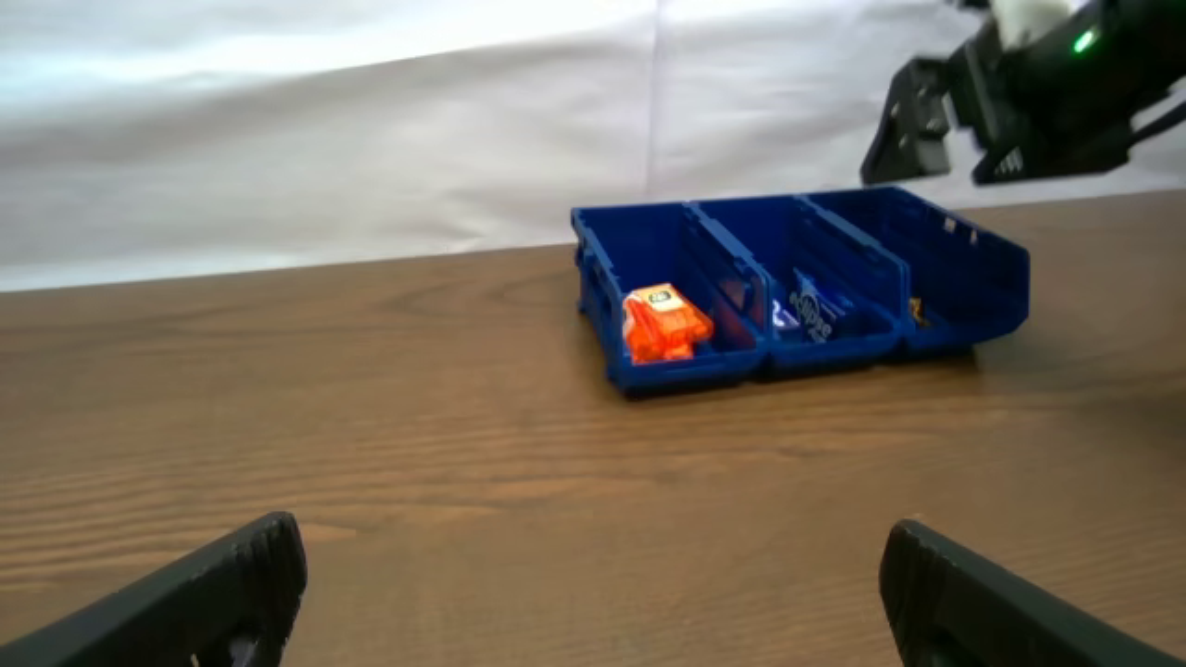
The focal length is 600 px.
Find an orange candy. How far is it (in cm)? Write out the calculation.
Position in the image: (664, 327)
Edge pixels: (622, 326), (707, 318)
Span in the image = sqrt((707 - 622)^2 + (326 - 318)^2) = 85 px
Actual span: about 5.8 cm
Depth = focal length * actual span / span in the image = 600 * 5.8 / 85 = 40.9 cm
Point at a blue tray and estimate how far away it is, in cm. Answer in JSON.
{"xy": [710, 238], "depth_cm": 43.7}
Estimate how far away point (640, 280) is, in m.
0.516
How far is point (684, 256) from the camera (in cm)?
48.8
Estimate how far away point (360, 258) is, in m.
0.588
